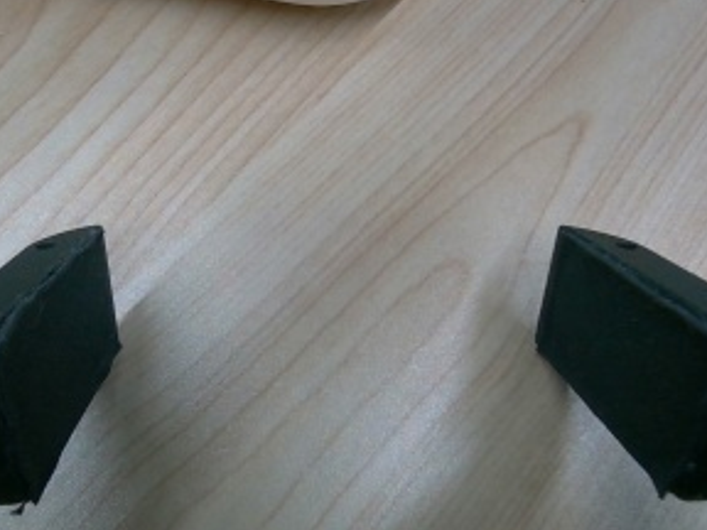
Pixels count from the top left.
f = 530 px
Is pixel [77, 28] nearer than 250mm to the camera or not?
yes
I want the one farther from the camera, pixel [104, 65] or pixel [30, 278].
pixel [104, 65]
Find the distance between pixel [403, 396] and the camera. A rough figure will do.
roughly 100mm
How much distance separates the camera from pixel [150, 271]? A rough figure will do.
roughly 104mm
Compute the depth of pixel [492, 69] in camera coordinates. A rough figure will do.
roughly 134mm
